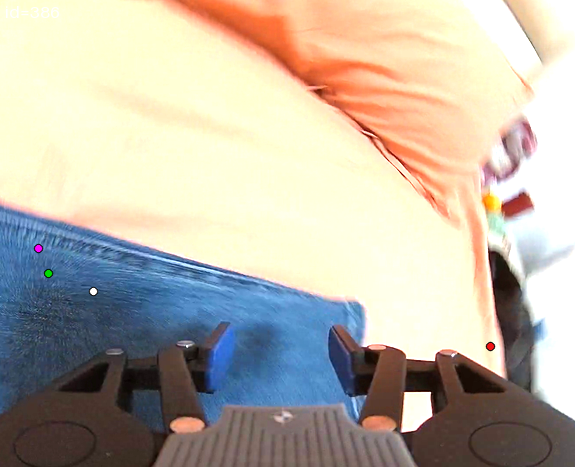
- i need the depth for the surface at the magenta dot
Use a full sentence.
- Measured from the camera, the surface at the magenta dot is 14.6 cm away.
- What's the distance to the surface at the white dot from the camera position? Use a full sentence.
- Seen from the camera, the surface at the white dot lies at a depth of 15.9 cm.
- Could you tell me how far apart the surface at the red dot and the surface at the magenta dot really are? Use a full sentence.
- The real-world distance between the surface at the red dot and the surface at the magenta dot is approximately 57.6 cm.
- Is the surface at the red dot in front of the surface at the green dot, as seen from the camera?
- no
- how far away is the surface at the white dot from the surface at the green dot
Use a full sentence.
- Between the surface at the green dot and the surface at the white dot, the distance is 2.9 cm.
